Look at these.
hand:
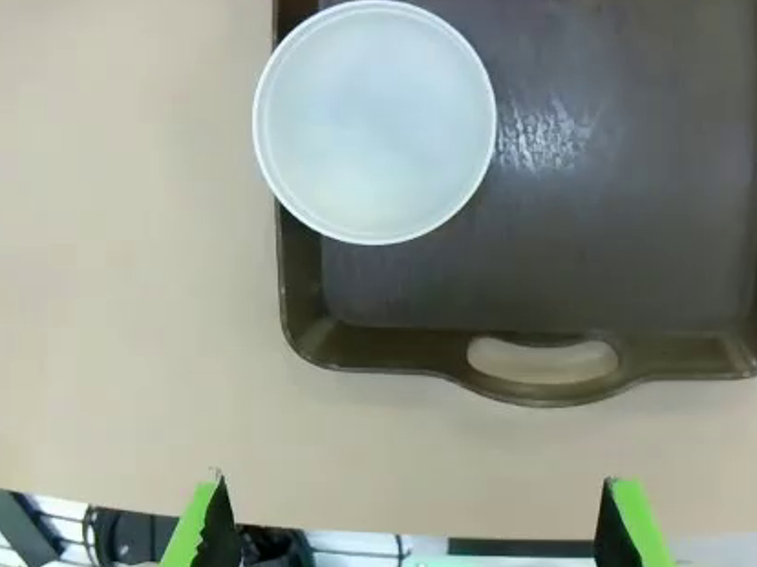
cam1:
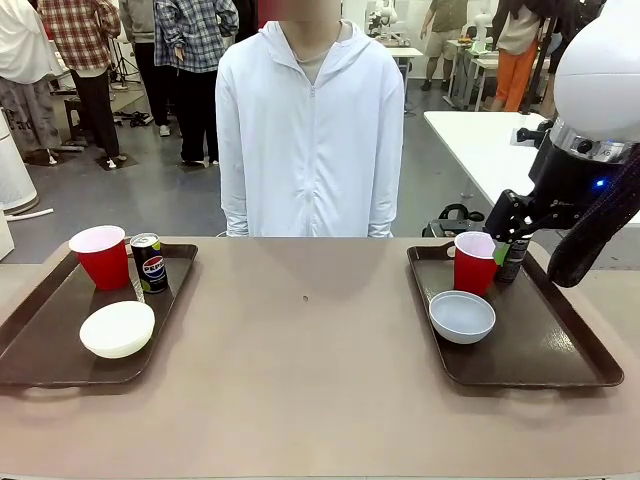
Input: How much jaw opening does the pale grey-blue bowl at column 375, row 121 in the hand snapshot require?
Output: ~4.6 inches
